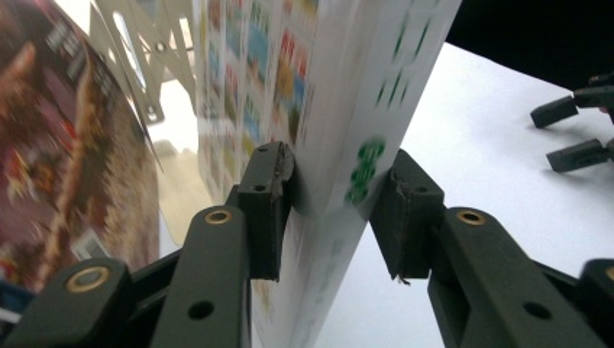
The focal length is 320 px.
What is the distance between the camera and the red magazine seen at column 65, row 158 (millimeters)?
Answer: 167 millimeters
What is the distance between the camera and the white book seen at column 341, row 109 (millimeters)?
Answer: 73 millimeters
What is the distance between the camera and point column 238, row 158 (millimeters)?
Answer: 175 millimeters
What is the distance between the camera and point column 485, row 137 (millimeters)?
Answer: 349 millimeters
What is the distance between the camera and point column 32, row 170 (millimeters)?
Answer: 145 millimeters
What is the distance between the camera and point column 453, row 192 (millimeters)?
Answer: 286 millimeters
